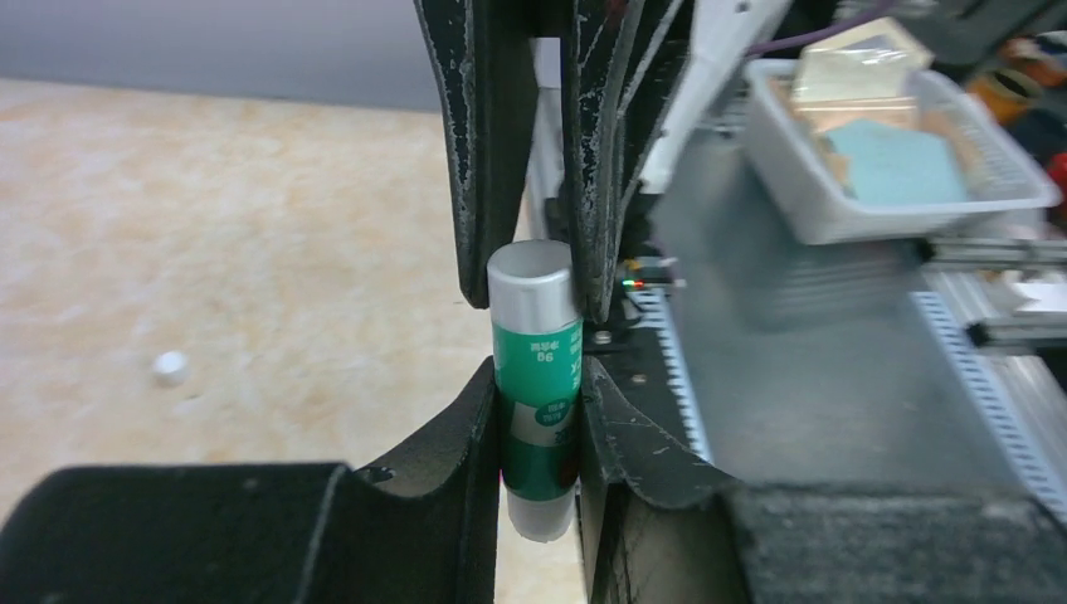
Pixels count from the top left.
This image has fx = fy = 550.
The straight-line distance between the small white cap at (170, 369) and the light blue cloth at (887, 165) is 33 inches.
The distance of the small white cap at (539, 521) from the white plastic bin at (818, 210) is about 24 inches.
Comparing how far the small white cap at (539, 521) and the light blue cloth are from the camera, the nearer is the small white cap.
